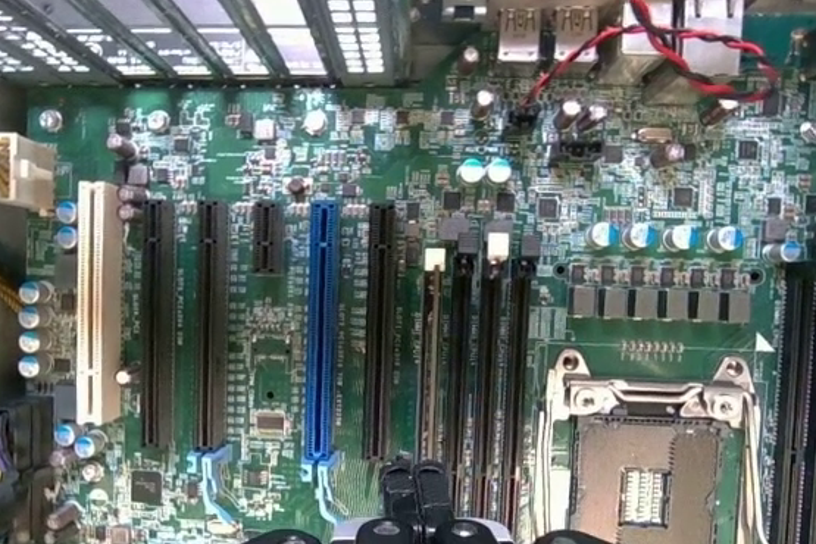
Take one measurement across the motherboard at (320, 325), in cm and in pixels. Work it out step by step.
Real size: about 27.3 cm
Opposite edges: (24, 331), (784, 316)
Size in the image = sqrt((784 - 24)^2 + (331 - 316)^2) = 760 px
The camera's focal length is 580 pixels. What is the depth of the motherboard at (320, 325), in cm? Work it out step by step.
Distance from the camera = focal length * real size / size in the image = 580 * 27.3 / 760 = 20.8 cm
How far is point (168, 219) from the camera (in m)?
0.21
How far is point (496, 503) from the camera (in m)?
0.21
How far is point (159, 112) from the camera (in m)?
0.21
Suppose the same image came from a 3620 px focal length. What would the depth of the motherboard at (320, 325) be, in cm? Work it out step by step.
Distance from the camera = focal length * real size / size in the image = 3620 * 27.3 / 760 = 130.0 cm
